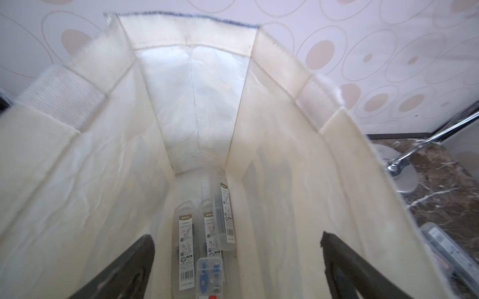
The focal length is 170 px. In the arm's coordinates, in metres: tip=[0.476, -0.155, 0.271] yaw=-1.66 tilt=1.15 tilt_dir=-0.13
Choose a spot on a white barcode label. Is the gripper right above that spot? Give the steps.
White barcode label: at (225, 194)
Going straight down, the gripper lands at: (224, 277)
Gap right in the picture ≈ -0.004 m
Gap up in the picture ≈ 0.133 m
Picture right, in the arm's axes = (cos(yaw), sin(yaw)) = (cos(-1.66), sin(-1.66)) = (-0.089, -0.996)
Picture up, in the arm's axes = (-sin(yaw), cos(yaw)) = (0.996, -0.089)
Move = gap right * picture right + gap up * picture up = -0.004 * (-0.089, -0.996) + 0.133 * (0.996, -0.089) = (0.133, -0.008) m
Goal = tip + move = (0.476, -0.155) + (0.133, -0.008) = (0.609, -0.163) m
Length of the move = sqrt(0.133^2 + (-0.008)^2) = 0.133 m
Lined up (within 0.02 m)? 0.133 >= 0.02, so no
